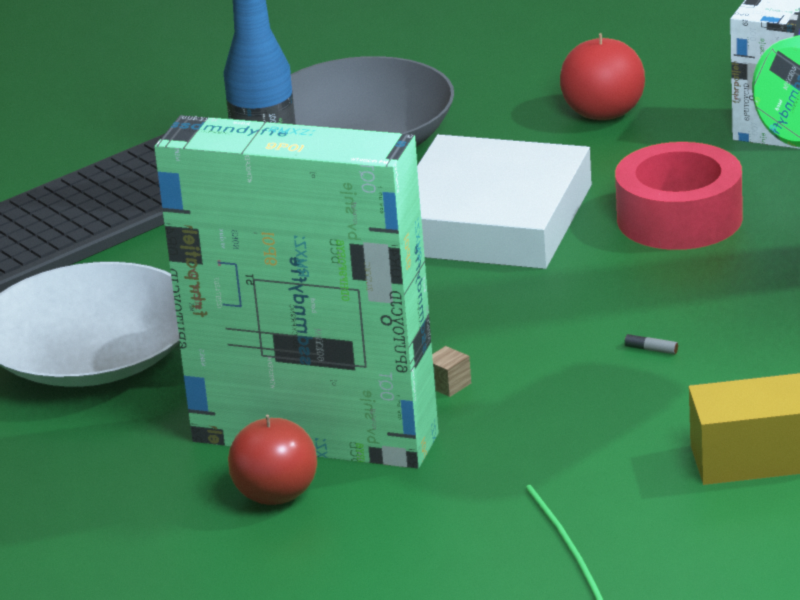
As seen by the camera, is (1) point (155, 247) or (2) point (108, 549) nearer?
(2) point (108, 549)

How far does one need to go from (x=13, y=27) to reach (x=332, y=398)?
0.93 metres

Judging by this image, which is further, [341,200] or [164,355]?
[164,355]

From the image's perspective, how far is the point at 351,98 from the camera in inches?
115.17

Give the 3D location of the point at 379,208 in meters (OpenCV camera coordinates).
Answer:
(-0.015, -0.069, 2.277)

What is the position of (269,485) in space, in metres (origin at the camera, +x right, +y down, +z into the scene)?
(-0.100, 0.142, 2.328)

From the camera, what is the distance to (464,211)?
8.747 ft

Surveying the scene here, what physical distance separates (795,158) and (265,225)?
0.67 m

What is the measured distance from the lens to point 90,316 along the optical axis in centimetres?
262.4

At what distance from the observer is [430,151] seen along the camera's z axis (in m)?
2.77

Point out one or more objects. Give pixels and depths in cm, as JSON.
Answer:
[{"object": "keyboard", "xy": [80, 214], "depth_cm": 276.3}]

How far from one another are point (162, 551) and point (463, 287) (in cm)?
44.2

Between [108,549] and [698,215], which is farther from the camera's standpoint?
[698,215]

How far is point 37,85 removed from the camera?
3.04 meters

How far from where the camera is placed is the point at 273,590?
2264 mm

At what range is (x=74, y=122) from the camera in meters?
2.96

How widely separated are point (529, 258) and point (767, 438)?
1.279 feet

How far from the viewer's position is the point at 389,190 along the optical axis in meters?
2.27
